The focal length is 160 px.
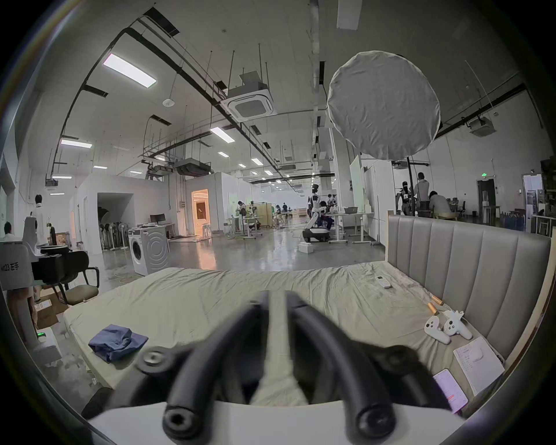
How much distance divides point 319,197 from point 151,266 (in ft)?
13.678

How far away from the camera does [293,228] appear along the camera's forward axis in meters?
7.135

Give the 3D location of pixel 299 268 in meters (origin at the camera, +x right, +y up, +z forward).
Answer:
(0.332, -0.720, 2.520)

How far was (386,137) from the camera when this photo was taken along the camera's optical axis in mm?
927

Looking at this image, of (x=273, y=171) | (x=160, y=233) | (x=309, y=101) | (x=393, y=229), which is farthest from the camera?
(x=273, y=171)

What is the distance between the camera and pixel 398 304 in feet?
1.753

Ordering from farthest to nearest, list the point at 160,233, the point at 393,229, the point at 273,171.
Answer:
the point at 273,171, the point at 160,233, the point at 393,229

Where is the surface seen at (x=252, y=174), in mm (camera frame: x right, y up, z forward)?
(-1372, 2517, 8319)

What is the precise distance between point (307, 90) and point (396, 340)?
21.870 feet

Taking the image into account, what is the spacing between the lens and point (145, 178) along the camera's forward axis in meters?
6.032

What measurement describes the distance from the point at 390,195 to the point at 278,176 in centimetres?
631.3

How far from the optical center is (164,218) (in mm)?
6583

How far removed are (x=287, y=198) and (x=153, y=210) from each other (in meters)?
6.517

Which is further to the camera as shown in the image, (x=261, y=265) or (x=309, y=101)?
(x=309, y=101)

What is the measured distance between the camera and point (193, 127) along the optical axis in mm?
5922

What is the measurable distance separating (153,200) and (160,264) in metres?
5.712

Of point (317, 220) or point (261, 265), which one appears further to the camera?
point (317, 220)

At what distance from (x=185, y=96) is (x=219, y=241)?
5485 mm

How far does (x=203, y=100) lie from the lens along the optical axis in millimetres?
4448

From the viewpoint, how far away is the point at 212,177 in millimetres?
7313

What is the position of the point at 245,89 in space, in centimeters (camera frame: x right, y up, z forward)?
(-67.9, 273.0, 260.6)

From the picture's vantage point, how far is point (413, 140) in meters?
0.801

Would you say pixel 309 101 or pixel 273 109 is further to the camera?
pixel 309 101
